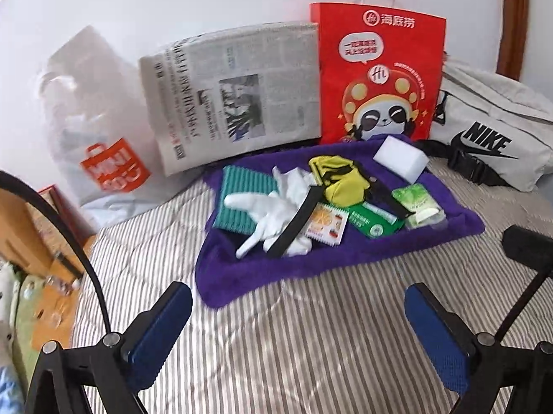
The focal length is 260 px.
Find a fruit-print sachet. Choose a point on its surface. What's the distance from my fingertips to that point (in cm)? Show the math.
Where the fingertips would meet: at (298, 278), depth ≈ 13.1 cm
Fruit-print sachet: at (327, 224), depth ≈ 32.6 cm
Forward = object depth − fingertip depth = 32.6 − 13.1 = 19.5 cm
Right of the fingertips ≈ 3.7 cm
Down from the fingertips ≈ -1.9 cm
Total distance = √(forward² + right² + down²) = √(19.5² + 3.7² + (-1.9)²) = 19.9 cm
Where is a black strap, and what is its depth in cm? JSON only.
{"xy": [298, 222], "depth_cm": 31.2}
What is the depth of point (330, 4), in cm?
27.8
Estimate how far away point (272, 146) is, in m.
0.42
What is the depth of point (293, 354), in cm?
23.4
